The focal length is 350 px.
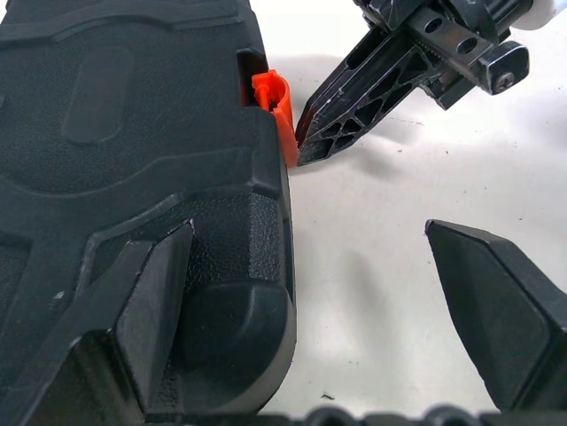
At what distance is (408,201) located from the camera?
17.7cm

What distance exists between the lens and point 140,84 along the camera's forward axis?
139 mm

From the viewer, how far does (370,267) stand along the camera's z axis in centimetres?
15.8

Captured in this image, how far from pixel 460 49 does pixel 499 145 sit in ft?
0.331

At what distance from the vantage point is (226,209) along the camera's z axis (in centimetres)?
10.6

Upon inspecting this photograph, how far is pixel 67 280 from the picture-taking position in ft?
0.308

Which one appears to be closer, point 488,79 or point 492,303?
point 492,303

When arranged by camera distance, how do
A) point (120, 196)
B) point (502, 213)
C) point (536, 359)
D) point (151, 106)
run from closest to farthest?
point (536, 359)
point (120, 196)
point (151, 106)
point (502, 213)

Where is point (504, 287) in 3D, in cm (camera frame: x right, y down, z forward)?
(4.5, 1.5, 7.0)

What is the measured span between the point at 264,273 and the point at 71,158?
79 millimetres

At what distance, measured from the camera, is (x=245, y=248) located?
100mm

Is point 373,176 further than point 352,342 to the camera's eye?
Yes

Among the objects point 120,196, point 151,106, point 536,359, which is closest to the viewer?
point 536,359

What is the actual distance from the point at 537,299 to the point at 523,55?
8.3 cm

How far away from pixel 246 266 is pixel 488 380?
0.063 m

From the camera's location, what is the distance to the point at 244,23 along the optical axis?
0.524ft

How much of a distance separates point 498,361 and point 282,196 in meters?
0.071

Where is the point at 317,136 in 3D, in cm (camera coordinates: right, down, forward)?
(1.6, -3.7, 16.5)

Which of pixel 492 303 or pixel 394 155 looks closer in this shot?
pixel 492 303

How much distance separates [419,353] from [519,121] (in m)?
0.158

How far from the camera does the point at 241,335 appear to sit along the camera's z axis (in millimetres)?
87

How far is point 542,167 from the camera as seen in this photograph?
0.188m

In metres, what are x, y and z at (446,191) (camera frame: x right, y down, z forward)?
(0.083, -0.013, 0.180)
